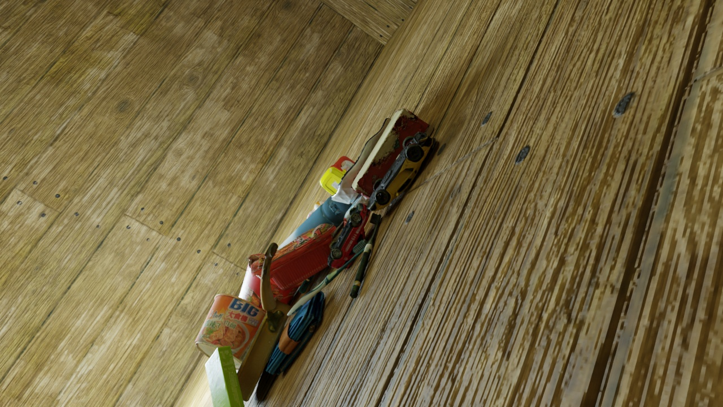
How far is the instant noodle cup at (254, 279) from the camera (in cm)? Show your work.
Edge pixels: (245, 272), (294, 295)
Physical size parallel to the image plane: about 12.6 cm
Apparent size = sqrt((294 - 245)^2 + (295 - 272)^2) = 54 px
Focal length: about 520 px
Depth = focal length * physical size / apparent size = 520 * 12.6 / 54 = 121.3 cm
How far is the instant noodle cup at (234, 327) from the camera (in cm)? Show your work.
Edge pixels: (233, 296), (206, 356)
Physical size parallel to the image plane: about 14.2 cm
Apparent size = sqrt((233 - 206)^2 + (356 - 296)^2) = 66 px
Depth = focal length * physical size / apparent size = 520 * 14.2 / 66 = 111.9 cm
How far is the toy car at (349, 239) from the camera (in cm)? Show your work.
Edge pixels: (363, 203), (334, 268)
Physical size parallel to the image plane: about 12.0 cm
Apparent size = sqrt((363 - 334)^2 + (268 - 203)^2) = 71 px
Depth = focal length * physical size / apparent size = 520 * 12.0 / 71 = 87.9 cm
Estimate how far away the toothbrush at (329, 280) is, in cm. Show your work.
Edge pixels: (286, 314), (366, 247)
Physical size parallel to the image plane: about 16.9 cm
Apparent size = sqrt((366 - 286)^2 + (314 - 247)^2) = 104 px
Depth = focal length * physical size / apparent size = 520 * 16.9 / 104 = 84.5 cm
